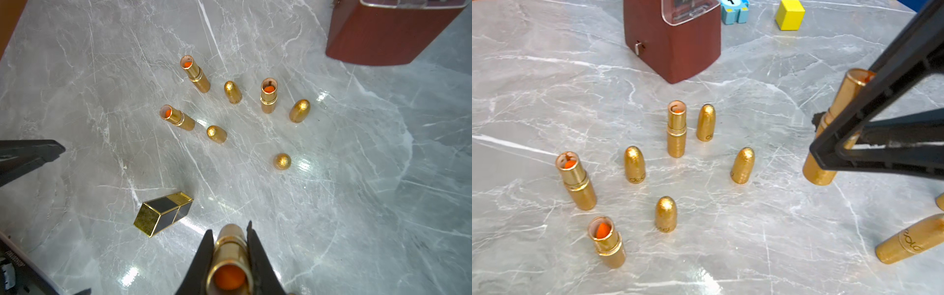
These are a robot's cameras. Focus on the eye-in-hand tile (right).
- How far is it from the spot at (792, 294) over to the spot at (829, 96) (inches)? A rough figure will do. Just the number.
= 10
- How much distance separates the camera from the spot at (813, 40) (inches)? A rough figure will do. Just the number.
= 17
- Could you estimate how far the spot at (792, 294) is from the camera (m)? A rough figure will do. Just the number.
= 0.22
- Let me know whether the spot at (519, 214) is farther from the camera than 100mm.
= Yes
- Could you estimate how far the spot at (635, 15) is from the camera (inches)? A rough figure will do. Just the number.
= 13
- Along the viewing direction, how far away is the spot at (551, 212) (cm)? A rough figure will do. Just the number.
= 24
